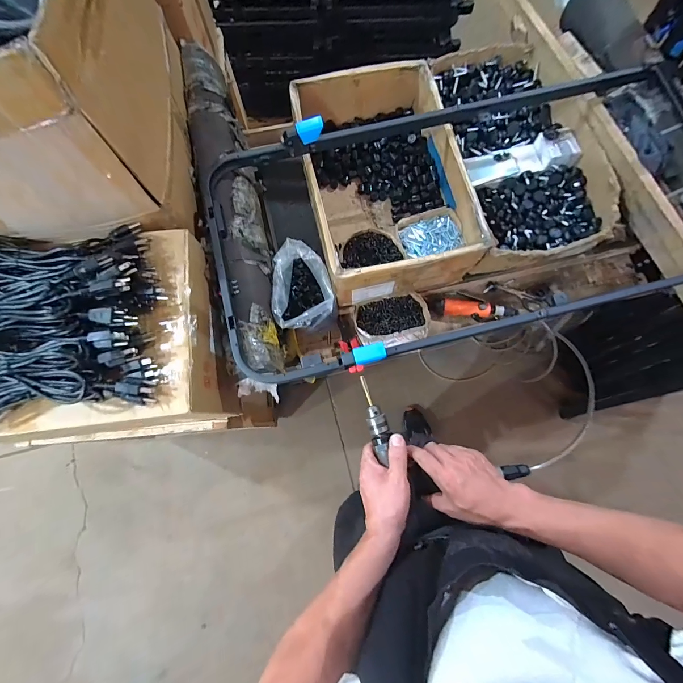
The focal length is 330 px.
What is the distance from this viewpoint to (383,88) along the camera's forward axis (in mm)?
859

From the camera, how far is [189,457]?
1.384m

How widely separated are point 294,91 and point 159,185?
0.426m

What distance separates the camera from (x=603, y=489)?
4.396 feet

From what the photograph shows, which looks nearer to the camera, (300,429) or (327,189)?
(327,189)

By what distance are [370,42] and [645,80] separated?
3.303 ft

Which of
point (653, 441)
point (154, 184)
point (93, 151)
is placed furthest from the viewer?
point (653, 441)

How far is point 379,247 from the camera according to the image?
80.9cm

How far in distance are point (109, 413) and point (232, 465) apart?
0.921m

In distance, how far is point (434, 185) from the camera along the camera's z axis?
2.854 ft

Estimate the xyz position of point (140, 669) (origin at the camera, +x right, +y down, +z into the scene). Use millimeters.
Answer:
(-768, 1251, 1266)

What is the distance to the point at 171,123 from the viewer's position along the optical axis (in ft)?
2.152

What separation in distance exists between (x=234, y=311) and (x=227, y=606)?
133.0 centimetres

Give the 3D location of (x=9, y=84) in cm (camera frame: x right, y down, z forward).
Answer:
(-37.4, -28.9, 37.4)

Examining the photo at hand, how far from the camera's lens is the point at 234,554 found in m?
1.353

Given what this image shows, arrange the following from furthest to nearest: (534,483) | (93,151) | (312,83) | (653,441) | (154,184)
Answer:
1. (534,483)
2. (653,441)
3. (312,83)
4. (154,184)
5. (93,151)

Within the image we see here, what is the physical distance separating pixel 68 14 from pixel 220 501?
4.752 ft

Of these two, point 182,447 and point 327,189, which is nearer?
point 327,189

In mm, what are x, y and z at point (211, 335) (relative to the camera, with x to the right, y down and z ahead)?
(-261, -12, 663)

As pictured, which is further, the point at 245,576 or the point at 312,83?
the point at 245,576

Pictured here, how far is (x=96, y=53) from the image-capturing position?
44.5 cm

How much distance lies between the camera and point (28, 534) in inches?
51.89

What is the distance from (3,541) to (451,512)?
176.2 cm
